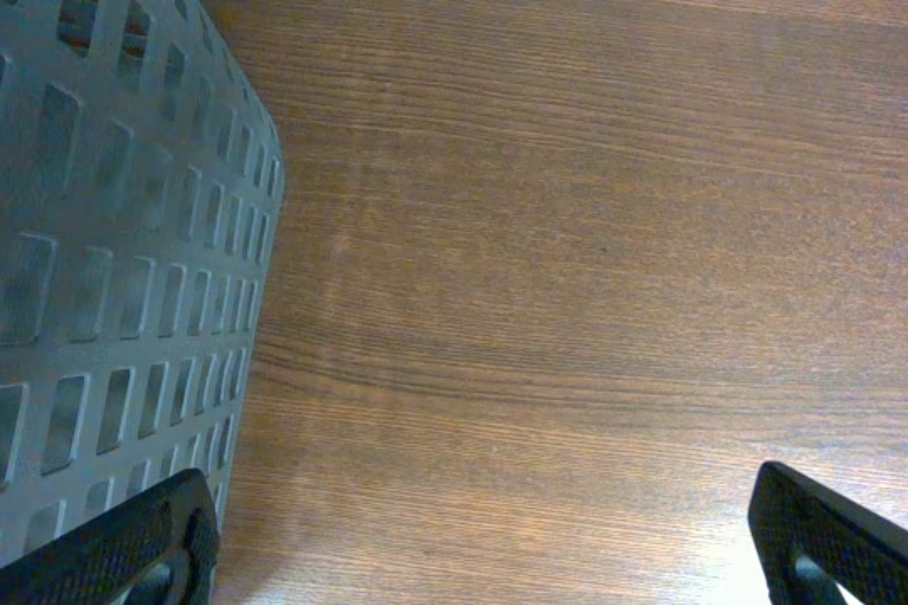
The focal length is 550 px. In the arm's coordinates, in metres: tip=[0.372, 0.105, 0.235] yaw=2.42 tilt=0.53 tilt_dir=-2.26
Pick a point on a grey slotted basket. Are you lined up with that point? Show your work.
Grey slotted basket: at (116, 160)
Where the gripper would land: (490, 386)
Gap right in the image ≈ -0.122 m
Gap up in the image ≈ 0.084 m
Image right, in the arm's axes = (cos(yaw), sin(yaw)) = (cos(2.42), sin(2.42)) = (-0.751, 0.661)
Image up, in the arm's axes = (-sin(yaw), cos(yaw)) = (-0.661, -0.751)
Move = gap right × image right + gap up × image up = -0.122 × (-0.751, 0.661) + 0.084 × (-0.661, -0.751) = (0.036, -0.144) m
New position = tip + move = (0.372, 0.105) + (0.036, -0.144) = (0.408, -0.039) m
Distance to move = √(0.036² + (-0.144)²) = 0.148 m
Lined up (within 0.02 m)? 0.148 ≥ 0.02, so no
